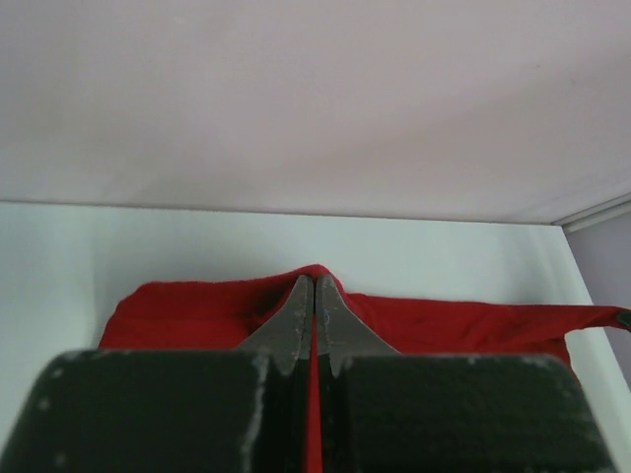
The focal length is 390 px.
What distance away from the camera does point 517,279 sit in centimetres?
56.6

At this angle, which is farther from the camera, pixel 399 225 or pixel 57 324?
pixel 399 225

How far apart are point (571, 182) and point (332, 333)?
1.711ft

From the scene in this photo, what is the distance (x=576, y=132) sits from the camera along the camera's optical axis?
340mm

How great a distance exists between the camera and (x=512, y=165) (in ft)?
1.245

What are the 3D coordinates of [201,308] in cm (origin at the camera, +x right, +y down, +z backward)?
(-8.5, 5.3, -27.8)

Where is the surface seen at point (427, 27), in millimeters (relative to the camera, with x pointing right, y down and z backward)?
(51, -98, -180)

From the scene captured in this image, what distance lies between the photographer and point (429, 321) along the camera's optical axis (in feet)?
1.367

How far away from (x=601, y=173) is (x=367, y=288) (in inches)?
14.10

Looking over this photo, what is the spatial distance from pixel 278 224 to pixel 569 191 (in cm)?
42.8

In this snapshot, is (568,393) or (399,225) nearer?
(568,393)

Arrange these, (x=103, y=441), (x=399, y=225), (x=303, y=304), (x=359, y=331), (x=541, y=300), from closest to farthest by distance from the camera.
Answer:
(x=103, y=441) → (x=359, y=331) → (x=303, y=304) → (x=399, y=225) → (x=541, y=300)

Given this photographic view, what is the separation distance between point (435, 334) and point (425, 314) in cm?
2.4

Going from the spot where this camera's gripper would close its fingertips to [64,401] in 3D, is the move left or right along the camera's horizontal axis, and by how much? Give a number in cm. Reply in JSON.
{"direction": "left", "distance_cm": 1.9}

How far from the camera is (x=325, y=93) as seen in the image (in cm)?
21.0

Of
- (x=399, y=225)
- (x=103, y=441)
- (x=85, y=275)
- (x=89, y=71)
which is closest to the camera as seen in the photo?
(x=103, y=441)

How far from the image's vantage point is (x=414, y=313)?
0.409m

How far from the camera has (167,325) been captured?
0.266 meters

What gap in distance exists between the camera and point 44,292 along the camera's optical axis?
237 millimetres

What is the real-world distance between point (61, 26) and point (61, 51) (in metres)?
0.013

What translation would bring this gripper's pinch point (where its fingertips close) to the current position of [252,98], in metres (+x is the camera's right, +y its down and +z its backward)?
(-0.033, -0.089, -0.051)

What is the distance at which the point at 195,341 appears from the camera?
10.65 inches

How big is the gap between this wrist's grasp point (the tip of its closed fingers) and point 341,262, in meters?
0.238

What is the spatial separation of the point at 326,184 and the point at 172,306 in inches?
6.06

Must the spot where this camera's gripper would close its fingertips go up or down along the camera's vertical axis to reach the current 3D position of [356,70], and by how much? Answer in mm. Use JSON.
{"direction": "up", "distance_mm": 103}

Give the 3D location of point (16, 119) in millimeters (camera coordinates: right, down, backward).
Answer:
(-142, -54, -177)

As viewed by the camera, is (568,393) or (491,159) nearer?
(568,393)
